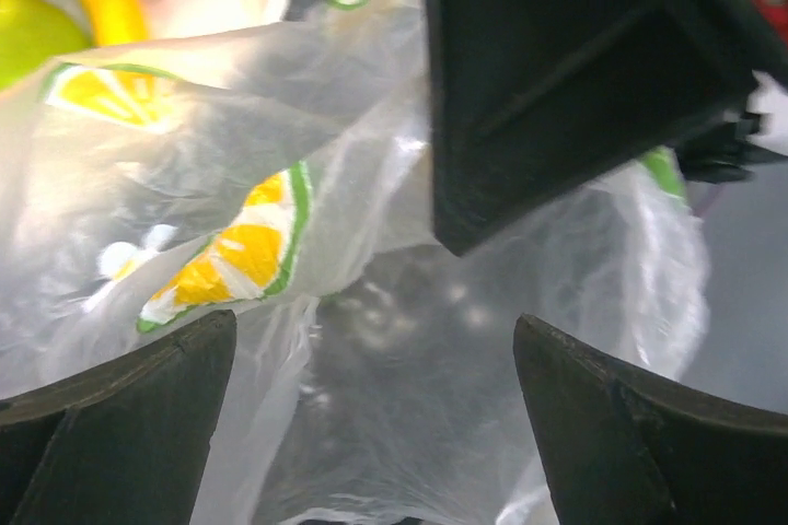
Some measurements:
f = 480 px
(1) Ignoring left-right and up-down, how far ahead of the fingers along the approach axis is the banana at 128,30? In inches, please.
Solution: roughly 9.1 inches
(2) How much left-right adjustment before the fingers are lined up with the banana at 128,30? In inches, please.
Solution: 6.4 inches left
